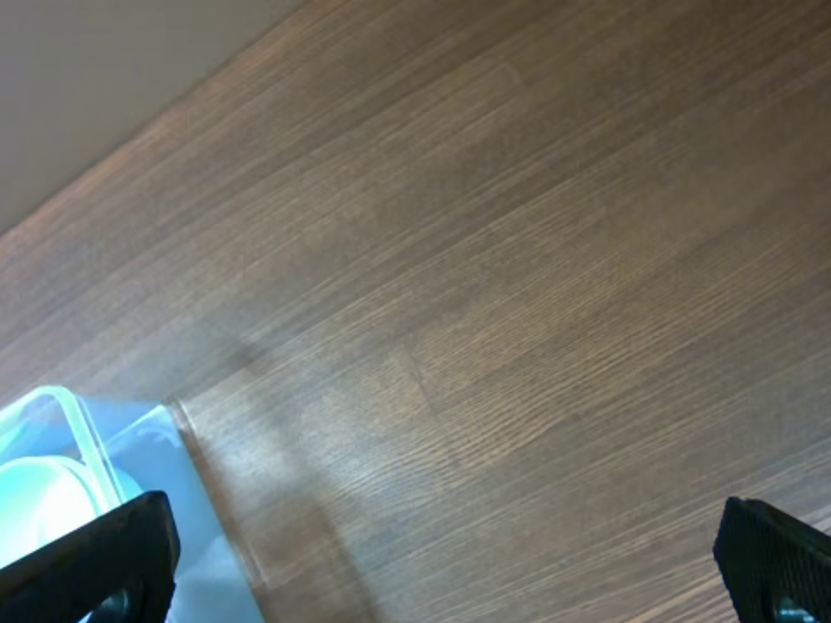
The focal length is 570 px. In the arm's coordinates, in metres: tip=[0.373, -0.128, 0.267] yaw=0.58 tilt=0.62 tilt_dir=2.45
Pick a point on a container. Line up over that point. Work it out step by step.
Container: pixel (37, 497)
Spot straight below the gripper: (554, 436)
Offset right in the picture ≈ -0.349 m
Offset up in the picture ≈ -0.047 m
Picture right, in the arm's axes = (cos(yaw), sin(yaw)) = (cos(0.58), sin(0.58)) = (0.836, 0.548)
Picture up, in the arm's axes = (-sin(yaw), cos(yaw)) = (-0.548, 0.836)
Move = offset right × picture right + offset up × picture up = -0.349 × (0.836, 0.548) + (-0.047) × (-0.548, 0.836) = (-0.266, -0.231) m
New position = tip + move = (0.373, -0.128) + (-0.266, -0.231) = (0.107, -0.359) m
Length of the move = √((-0.266)² + (-0.231)²) = 0.352 m
Lined up before moving (within 0.02 m)? 0.352 ≥ 0.02, so no
